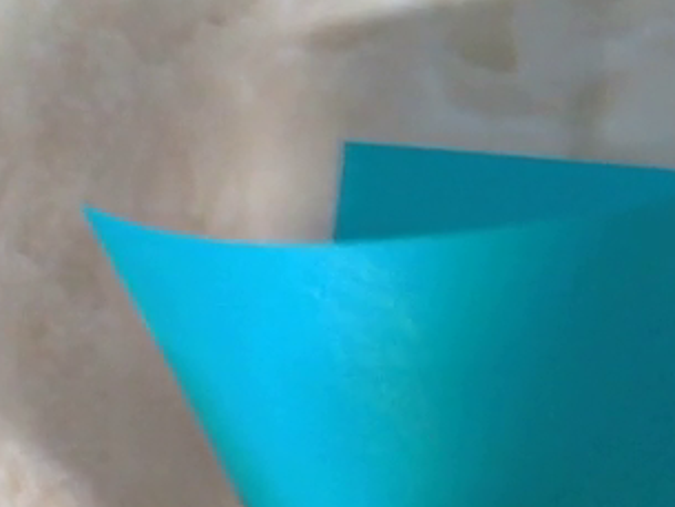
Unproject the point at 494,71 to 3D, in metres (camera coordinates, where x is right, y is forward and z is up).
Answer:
(0.023, 0.131, 0.026)

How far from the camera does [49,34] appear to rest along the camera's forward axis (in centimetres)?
26.6

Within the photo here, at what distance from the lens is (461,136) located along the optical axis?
0.445 feet

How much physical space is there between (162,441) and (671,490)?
5.35 inches

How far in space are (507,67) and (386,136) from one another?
0.026 meters

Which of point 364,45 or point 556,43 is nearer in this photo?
point 556,43

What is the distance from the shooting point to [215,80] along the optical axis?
7.56 inches

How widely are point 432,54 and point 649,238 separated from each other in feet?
0.175

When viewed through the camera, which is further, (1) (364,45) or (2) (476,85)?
(1) (364,45)

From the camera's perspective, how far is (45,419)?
0.871 ft

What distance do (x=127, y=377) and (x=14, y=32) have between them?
13.3 centimetres

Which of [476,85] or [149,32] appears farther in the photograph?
[149,32]

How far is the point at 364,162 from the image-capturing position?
15.2cm

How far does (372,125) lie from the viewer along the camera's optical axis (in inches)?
5.97

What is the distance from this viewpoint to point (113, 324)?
0.228 metres

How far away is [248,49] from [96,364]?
0.102 meters

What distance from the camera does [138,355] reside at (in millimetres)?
217

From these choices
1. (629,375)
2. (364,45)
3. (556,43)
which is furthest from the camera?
(364,45)

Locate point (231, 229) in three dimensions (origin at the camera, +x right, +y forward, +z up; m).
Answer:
(-0.022, 0.185, 0.005)

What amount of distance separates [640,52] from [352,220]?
0.056 meters

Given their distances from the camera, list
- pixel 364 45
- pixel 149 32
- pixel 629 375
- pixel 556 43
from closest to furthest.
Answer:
pixel 629 375 < pixel 556 43 < pixel 364 45 < pixel 149 32

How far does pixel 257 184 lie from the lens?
178 millimetres

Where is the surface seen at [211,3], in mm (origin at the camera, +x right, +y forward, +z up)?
(-27, 195, 53)
